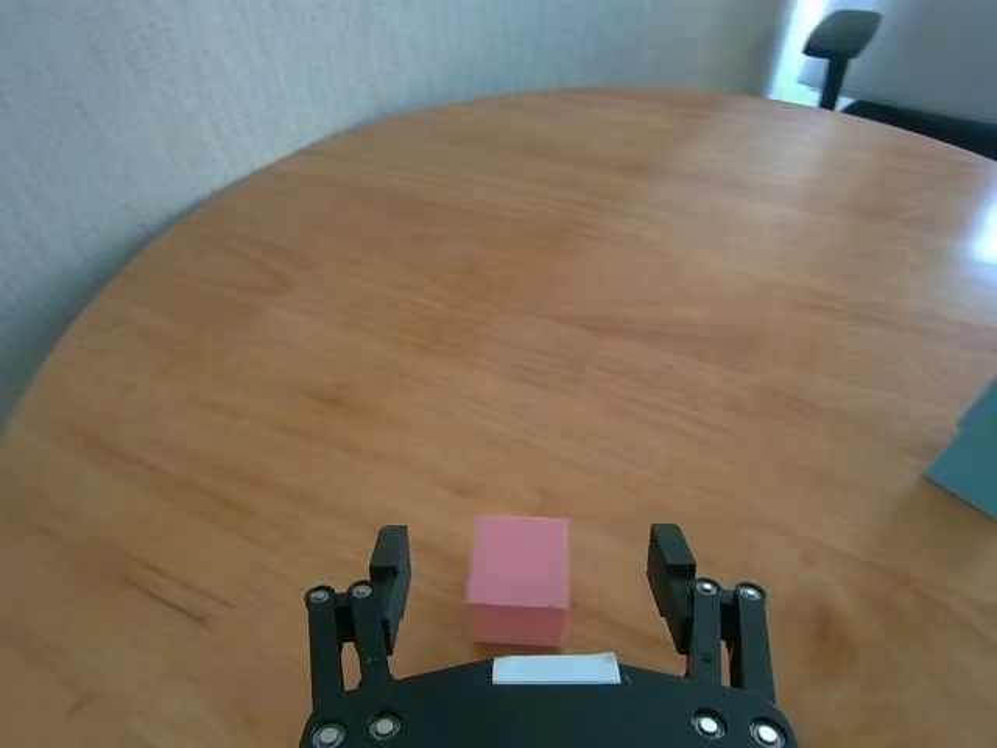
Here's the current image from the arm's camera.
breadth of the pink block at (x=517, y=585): 2.9 centimetres
